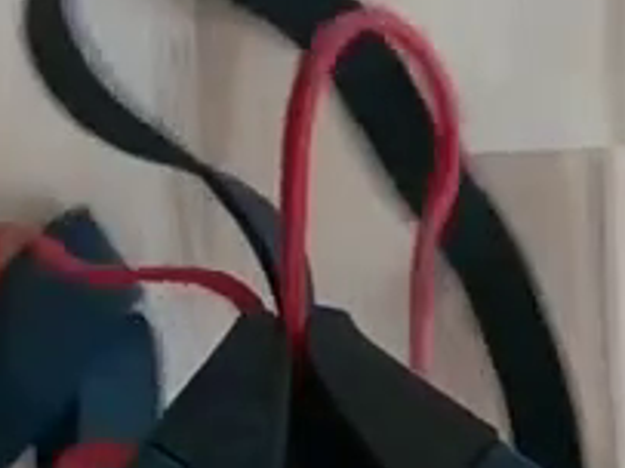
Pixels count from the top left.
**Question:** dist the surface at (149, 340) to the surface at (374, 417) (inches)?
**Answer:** 4.4 in

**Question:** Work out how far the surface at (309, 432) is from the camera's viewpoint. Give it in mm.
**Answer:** 88 mm

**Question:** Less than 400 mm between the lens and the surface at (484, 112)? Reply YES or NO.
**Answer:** YES

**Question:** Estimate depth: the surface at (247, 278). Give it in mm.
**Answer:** 194 mm

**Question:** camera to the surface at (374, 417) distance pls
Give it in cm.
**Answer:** 8.0 cm

